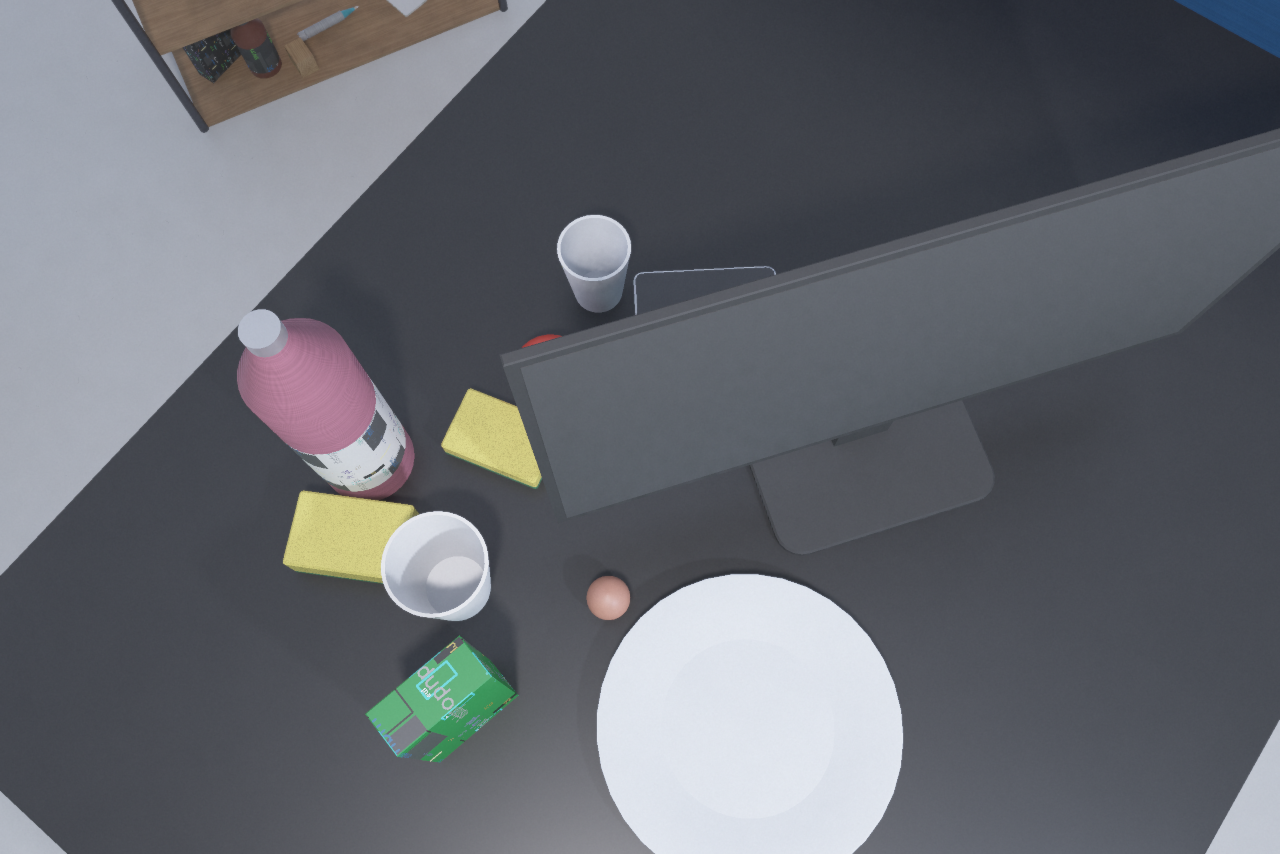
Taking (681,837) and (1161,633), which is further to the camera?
(1161,633)

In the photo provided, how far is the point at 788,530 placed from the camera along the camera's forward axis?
1.015 metres

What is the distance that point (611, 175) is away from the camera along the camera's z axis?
1.150 metres

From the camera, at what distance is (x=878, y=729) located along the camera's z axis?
37.45 inches

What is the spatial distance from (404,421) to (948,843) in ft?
2.069

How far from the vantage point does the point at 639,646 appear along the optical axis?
975mm

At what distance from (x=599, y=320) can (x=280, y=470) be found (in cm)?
34.5

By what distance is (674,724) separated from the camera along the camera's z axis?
0.966 metres

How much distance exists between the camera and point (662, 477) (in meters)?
0.916

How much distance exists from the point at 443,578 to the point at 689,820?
1.017 feet

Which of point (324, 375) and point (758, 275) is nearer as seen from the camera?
point (324, 375)

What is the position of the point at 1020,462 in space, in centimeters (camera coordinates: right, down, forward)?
(36.7, 3.4, 104.5)

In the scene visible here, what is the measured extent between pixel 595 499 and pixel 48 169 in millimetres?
1615

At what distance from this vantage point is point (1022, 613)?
998mm

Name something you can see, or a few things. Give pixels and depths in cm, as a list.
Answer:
- ball (608, 597): 96.7 cm

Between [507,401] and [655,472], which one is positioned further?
[507,401]

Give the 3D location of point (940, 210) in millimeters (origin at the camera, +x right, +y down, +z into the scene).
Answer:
(314, -226, 1133)

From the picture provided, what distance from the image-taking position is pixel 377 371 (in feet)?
3.549
